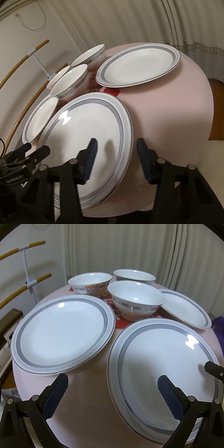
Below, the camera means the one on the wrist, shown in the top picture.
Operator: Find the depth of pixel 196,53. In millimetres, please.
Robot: 625 millimetres
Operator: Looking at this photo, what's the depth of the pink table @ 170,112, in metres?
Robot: 0.126 metres
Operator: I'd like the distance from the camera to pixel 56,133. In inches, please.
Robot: 7.6 inches
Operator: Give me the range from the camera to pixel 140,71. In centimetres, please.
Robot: 20.9 centimetres
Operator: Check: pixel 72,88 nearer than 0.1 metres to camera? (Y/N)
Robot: N
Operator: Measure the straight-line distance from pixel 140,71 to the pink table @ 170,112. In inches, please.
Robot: 4.7 inches
